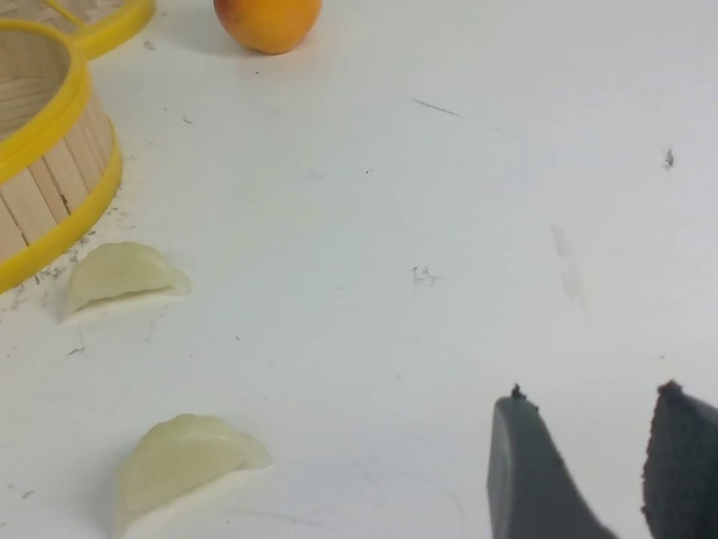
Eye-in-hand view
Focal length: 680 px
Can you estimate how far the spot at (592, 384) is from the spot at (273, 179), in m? 0.208 m
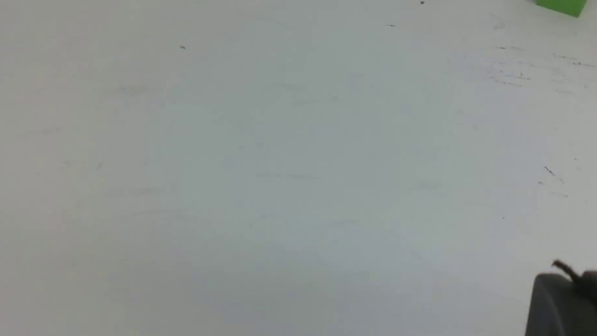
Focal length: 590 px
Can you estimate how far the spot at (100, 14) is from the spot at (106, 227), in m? 0.168 m
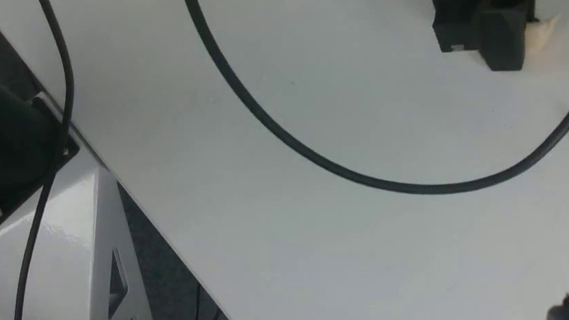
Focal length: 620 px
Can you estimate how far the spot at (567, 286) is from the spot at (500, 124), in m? 0.112 m
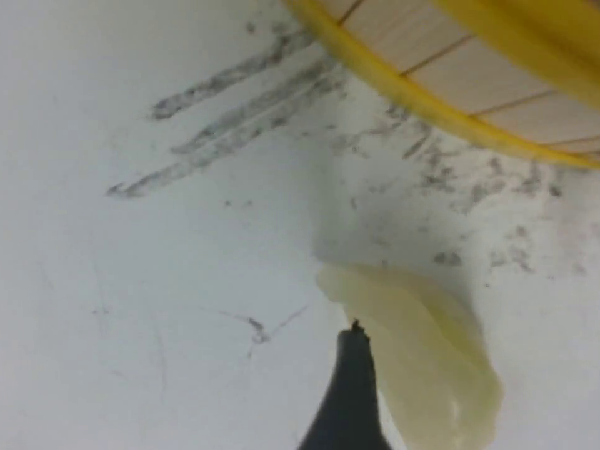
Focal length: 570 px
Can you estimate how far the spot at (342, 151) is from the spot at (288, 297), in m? 0.039 m
